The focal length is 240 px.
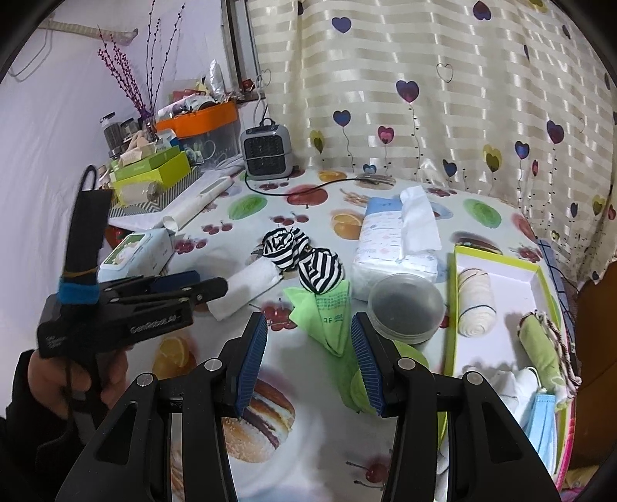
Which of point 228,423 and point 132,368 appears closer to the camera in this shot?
point 228,423

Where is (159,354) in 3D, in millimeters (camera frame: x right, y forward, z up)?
(-179, 231, -115)

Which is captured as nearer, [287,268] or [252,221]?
[287,268]

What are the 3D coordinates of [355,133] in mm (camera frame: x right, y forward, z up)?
(129, 556, 333)

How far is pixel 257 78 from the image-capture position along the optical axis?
66.2 cm

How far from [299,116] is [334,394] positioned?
65.5 cm

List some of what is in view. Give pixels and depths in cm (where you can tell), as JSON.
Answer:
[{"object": "blue mask", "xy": [541, 421]}, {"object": "rolled cream towel", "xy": [476, 301], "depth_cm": 18.3}, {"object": "black-and-white striped cloth", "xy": [321, 271], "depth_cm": 27.0}, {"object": "tissue pack", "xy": [398, 239], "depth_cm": 22.9}, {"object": "green cloth", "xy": [332, 312], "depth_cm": 24.7}, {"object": "green roll", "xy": [540, 347]}]

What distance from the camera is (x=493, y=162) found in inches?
18.04

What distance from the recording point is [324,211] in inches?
16.45

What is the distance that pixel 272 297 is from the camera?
0.284 metres

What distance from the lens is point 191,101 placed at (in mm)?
567

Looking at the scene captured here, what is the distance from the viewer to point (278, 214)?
0.427 m

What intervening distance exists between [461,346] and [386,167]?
1.715ft

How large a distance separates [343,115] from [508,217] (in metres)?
0.467

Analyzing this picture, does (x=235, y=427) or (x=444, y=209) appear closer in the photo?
(x=235, y=427)

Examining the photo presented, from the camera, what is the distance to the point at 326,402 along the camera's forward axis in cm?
18.5

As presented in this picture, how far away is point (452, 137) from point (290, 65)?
454mm

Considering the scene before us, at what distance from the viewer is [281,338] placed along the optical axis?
241mm
